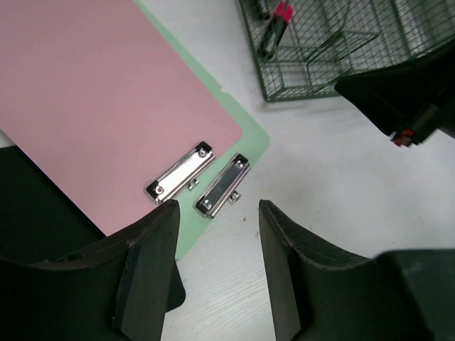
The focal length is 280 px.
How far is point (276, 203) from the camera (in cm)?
39.4
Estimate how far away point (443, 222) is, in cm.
54.1
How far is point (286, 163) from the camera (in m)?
0.412
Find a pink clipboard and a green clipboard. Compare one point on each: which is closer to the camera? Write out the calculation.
Pink clipboard: pixel (103, 106), depth: about 31.7 cm
Green clipboard: pixel (253, 142), depth: about 39.5 cm
Compare the depths: 31.7 < 39.5
Closer: pink clipboard
